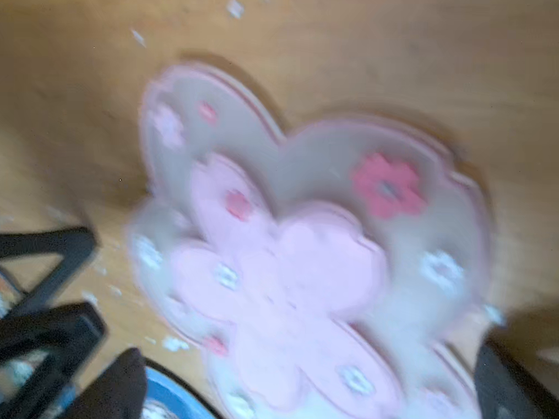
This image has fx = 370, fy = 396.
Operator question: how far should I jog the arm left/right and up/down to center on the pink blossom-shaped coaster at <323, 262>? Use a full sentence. The lateral and vertical move bringing the gripper in line with the pink blossom-shaped coaster at <323, 262> is 7 millimeters right and 10 millimeters up.
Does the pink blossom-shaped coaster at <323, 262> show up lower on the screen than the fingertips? No.
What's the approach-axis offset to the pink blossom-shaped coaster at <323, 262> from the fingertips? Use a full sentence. In the gripper's forward direction, the gap from the tips to the pink blossom-shaped coaster at <323, 262> measures 26 millimeters.
